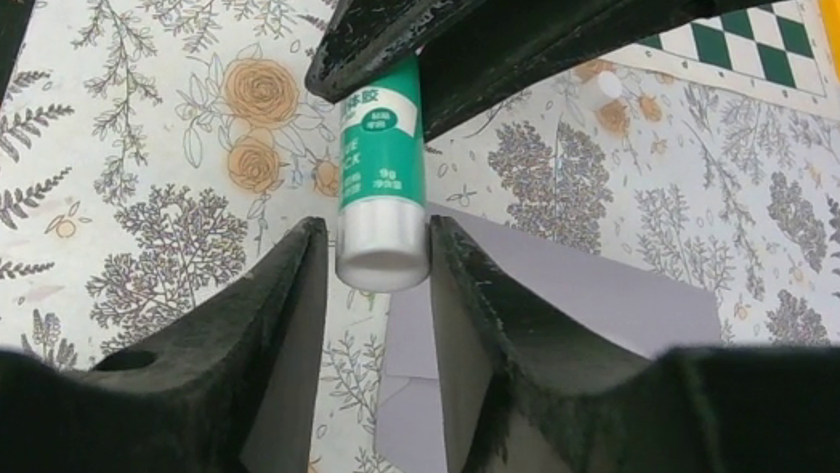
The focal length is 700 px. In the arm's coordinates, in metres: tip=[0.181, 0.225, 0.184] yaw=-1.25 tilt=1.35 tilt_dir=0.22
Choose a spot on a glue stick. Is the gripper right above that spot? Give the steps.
Glue stick: at (380, 231)
Spot straight below the gripper: (376, 232)
Offset right in the picture ~ -0.003 m
Offset up in the picture ~ -0.003 m
Picture right, in the arm's axes = (cos(yaw), sin(yaw)) = (cos(-1.25), sin(-1.25)) = (0.315, -0.949)
Picture up, in the arm's axes = (-sin(yaw), cos(yaw)) = (0.949, 0.315)
Move = offset right * picture right + offset up * picture up = -0.003 * (0.315, -0.949) + (-0.003) * (0.949, 0.315) = (-0.004, 0.002) m
Target = tip + move = (0.181, 0.225) + (-0.004, 0.002) = (0.177, 0.227) m
Length of the move = sqrt((-0.004)**2 + 0.002**2) = 0.004 m
Lined up (within 0.02 m)? 0.004 < 0.02, so yes
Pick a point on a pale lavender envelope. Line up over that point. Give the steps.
Pale lavender envelope: at (650, 311)
Spot straight below the gripper: (376, 232)
Offset right in the picture ~ 0.257 m
Offset up in the picture ~ 0.043 m (measured parallel to the ground, though from here the point appears below the landing spot)
Picture right, in the arm's axes = (cos(yaw), sin(yaw)) = (cos(-1.25), sin(-1.25)) = (0.315, -0.949)
Picture up, in the arm's axes = (-sin(yaw), cos(yaw)) = (0.949, 0.315)
Move = offset right * picture right + offset up * picture up = 0.257 * (0.315, -0.949) + 0.043 * (0.949, 0.315) = (0.122, -0.230) m
Target = tip + move = (0.181, 0.225) + (0.122, -0.230) = (0.303, -0.005) m
Length of the move = sqrt(0.122**2 + (-0.230)**2) = 0.260 m
Already lined up (within 0.02 m)? 0.260 >= 0.02, so no
